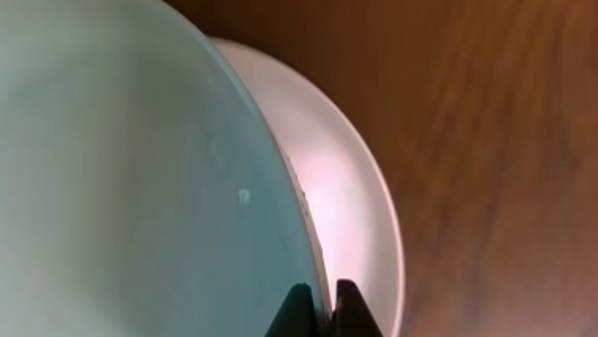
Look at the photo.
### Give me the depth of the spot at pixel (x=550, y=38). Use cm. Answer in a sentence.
Its depth is about 20.8 centimeters.

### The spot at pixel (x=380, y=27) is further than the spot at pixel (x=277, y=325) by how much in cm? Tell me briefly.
Close to 14.3 centimeters.

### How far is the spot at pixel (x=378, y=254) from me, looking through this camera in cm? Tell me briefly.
About 21.3 centimeters.

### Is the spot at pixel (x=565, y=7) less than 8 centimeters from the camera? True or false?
false

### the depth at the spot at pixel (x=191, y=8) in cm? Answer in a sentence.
It's 23.4 centimeters away.

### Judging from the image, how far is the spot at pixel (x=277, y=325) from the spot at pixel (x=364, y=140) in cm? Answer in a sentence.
That's roughly 15.0 centimeters.

